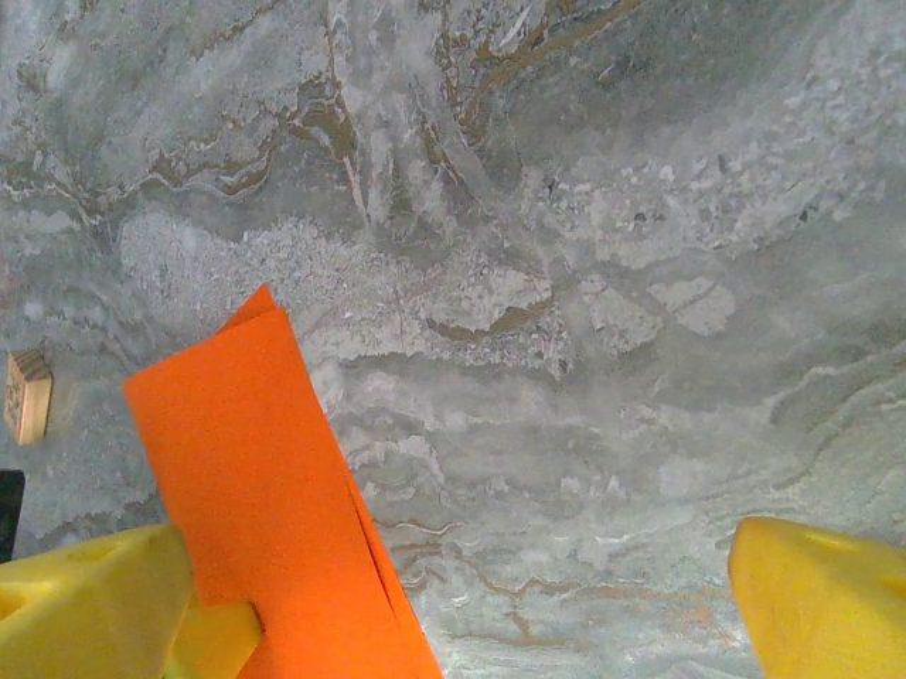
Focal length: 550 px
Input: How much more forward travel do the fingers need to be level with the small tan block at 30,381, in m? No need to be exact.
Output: 0.22 meters
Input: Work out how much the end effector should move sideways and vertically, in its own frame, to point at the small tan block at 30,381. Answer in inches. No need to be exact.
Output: left 10 inches, then down 4 inches
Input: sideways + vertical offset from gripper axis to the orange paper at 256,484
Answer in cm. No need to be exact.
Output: left 8 centimeters, then down 8 centimeters
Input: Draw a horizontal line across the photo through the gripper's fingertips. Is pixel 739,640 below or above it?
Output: below
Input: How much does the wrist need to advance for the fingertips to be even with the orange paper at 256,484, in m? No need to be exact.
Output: 0.11 meters
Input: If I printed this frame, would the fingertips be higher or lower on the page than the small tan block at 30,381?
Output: lower
